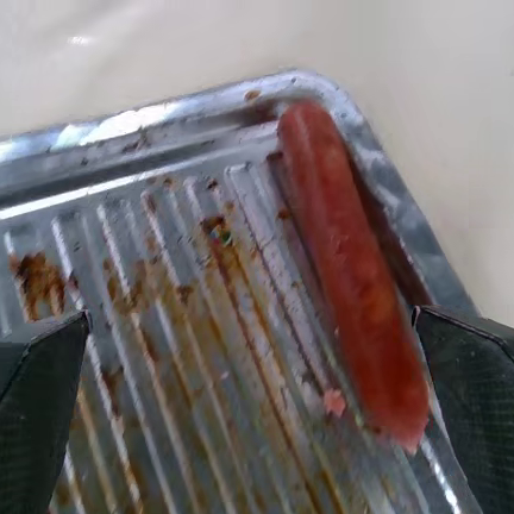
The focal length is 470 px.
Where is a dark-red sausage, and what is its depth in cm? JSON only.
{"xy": [352, 268], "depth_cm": 13.3}
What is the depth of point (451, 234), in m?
0.161
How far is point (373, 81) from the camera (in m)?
0.181
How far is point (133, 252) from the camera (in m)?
0.145
